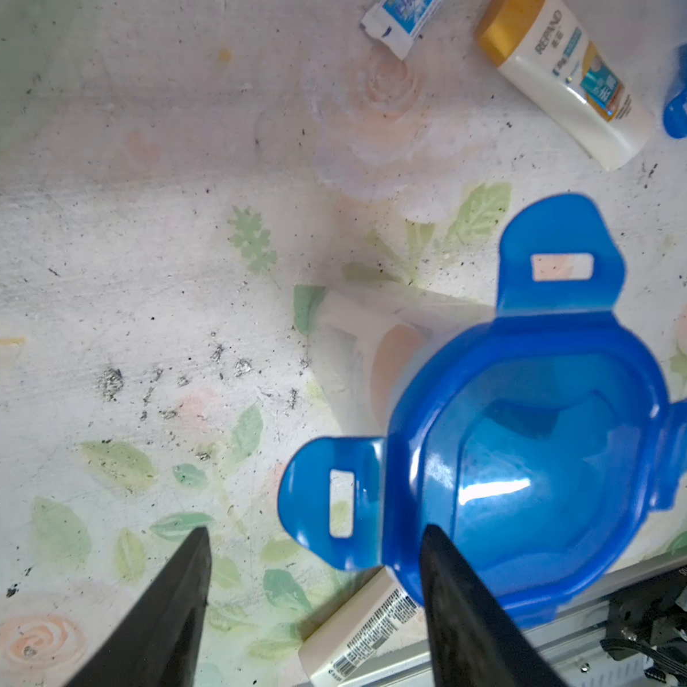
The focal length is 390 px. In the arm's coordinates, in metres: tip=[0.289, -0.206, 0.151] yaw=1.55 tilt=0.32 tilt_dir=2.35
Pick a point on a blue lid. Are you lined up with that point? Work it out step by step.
Blue lid: pixel (539, 442)
Spot straight below the gripper: (313, 528)
Offset right in the picture ≈ 0.061 m
Offset up in the picture ≈ 0.019 m
Picture right, in the arm's axes = (cos(yaw), sin(yaw)) = (cos(1.55), sin(1.55)) = (0.021, 1.000)
Picture up, in the arm's axes = (-sin(yaw), cos(yaw)) = (-1.000, 0.021)
Move = offset right · picture right + offset up · picture up = 0.061 · (0.021, 1.000) + 0.019 · (-1.000, 0.021) = (-0.018, 0.061) m
Target = tip + move = (0.289, -0.206) + (-0.018, 0.061) = (0.271, -0.145) m
Distance to move = √((-0.018)² + 0.061²) = 0.064 m
Lined up (within 0.02 m)? 0.064 ≥ 0.02, so no
